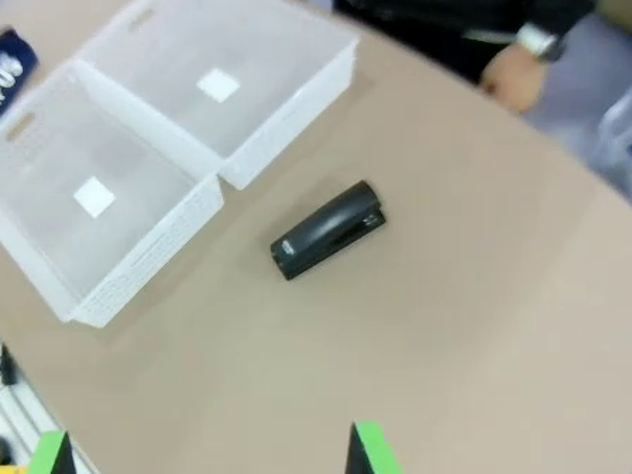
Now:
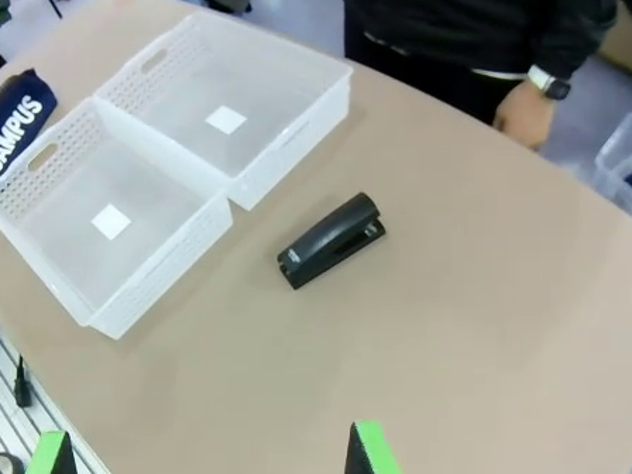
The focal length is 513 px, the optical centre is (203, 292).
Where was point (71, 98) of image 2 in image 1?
[53, 59]
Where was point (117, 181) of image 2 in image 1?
[101, 152]
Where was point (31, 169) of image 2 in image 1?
[10, 140]
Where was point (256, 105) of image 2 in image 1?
[251, 70]
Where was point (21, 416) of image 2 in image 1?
[7, 395]
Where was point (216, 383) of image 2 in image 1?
[205, 379]
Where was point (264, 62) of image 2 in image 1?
[261, 25]
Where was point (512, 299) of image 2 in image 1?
[518, 302]
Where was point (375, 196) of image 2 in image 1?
[377, 185]
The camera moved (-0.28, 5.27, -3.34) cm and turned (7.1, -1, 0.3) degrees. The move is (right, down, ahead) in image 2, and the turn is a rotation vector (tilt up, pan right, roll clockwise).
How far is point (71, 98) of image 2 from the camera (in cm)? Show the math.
In image 1: (53, 59)
Lens distortion: too large to triangulate
Depth by eye ≈ 80.8 cm
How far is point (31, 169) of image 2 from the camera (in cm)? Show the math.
In image 1: (10, 140)
Lens distortion: too large to triangulate
Depth by eye ≈ 67.8 cm
